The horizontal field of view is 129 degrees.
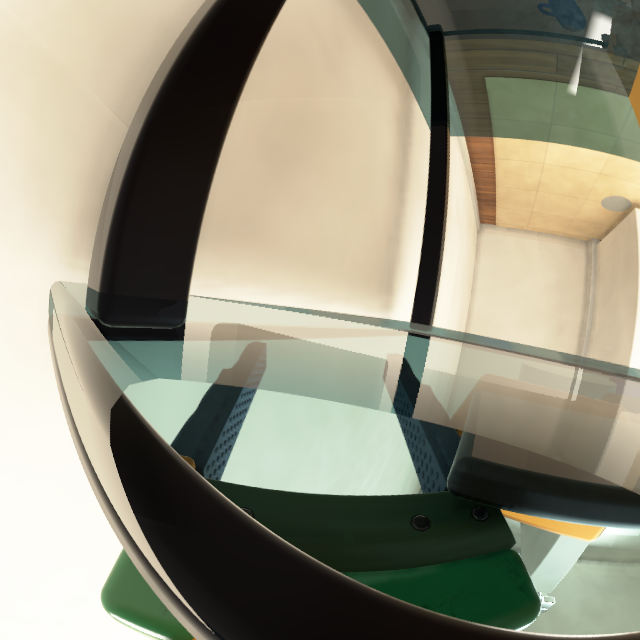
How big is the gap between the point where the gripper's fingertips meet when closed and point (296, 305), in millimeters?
100

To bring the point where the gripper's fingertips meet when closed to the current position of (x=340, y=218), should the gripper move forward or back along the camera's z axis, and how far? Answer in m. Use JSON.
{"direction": "forward", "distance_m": 0.123}

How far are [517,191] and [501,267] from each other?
711 millimetres

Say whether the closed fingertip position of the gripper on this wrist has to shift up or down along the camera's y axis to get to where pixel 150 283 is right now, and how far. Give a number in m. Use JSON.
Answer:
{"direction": "up", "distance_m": 0.035}

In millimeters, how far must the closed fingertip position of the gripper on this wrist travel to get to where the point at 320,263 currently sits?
134

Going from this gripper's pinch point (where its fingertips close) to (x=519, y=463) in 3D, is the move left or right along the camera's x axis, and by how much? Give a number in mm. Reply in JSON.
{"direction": "right", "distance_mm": 34}

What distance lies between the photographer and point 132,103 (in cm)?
9.9

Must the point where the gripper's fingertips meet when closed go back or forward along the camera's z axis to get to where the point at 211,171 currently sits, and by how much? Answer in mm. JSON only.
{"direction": "back", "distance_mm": 84}

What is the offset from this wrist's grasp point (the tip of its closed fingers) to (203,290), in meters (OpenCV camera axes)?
(-0.079, -0.043, 0.006)

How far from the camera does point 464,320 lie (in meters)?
1.779

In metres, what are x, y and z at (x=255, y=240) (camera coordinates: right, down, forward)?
(-0.048, -0.059, 0.201)

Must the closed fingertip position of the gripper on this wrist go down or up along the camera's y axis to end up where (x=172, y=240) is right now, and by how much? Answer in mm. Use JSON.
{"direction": "up", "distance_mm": 49}

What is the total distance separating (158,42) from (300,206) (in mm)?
178

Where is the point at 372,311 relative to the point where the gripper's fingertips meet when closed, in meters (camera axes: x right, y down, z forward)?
(0.071, -0.036, 0.233)

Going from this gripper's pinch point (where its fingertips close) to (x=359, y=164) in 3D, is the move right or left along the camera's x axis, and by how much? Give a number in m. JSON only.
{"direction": "right", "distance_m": 0.044}

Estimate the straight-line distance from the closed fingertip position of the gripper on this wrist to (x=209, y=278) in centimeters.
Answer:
9.2

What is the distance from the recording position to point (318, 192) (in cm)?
25.1

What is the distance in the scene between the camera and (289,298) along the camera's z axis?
24.6 cm

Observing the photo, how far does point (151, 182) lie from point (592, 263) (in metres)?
2.367

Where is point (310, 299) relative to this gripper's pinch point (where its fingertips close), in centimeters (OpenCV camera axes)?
(-1.3, -4.4, 10.5)
